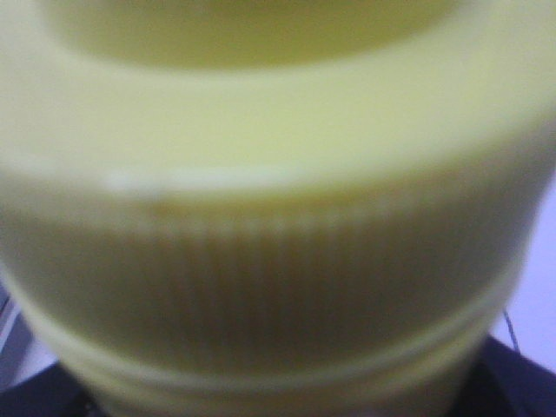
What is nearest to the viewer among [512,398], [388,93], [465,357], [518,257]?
[512,398]

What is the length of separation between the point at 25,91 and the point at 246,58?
127 millimetres

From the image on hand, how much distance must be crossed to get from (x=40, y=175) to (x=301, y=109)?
0.450ft

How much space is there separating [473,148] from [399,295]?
0.355ft

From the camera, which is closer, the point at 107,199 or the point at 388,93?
the point at 107,199

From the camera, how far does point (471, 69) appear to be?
0.912 ft

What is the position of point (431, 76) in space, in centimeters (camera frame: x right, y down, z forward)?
(9.8, -7.7, 27.1)

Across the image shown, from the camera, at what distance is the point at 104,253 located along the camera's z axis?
6.70 inches

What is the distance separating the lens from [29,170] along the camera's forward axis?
0.20 m

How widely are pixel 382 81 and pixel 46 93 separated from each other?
0.20 metres

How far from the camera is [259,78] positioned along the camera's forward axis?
0.26 meters

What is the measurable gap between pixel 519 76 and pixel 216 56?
0.19 metres

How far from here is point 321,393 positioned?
141mm

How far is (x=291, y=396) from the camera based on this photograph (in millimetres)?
140

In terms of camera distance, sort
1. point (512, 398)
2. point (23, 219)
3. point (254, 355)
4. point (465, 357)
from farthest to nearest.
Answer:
1. point (23, 219)
2. point (254, 355)
3. point (465, 357)
4. point (512, 398)

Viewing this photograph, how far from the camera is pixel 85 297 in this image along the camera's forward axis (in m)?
0.16

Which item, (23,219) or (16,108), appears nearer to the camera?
(23,219)

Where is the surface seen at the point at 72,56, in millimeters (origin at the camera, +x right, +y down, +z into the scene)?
(-123, -86, 261)

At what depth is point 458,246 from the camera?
21.6 centimetres

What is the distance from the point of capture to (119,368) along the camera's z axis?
140mm

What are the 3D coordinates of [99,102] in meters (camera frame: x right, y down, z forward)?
(-0.097, -0.053, 0.237)

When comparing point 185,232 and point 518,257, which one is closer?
point 185,232

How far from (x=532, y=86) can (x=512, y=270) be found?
12.1cm
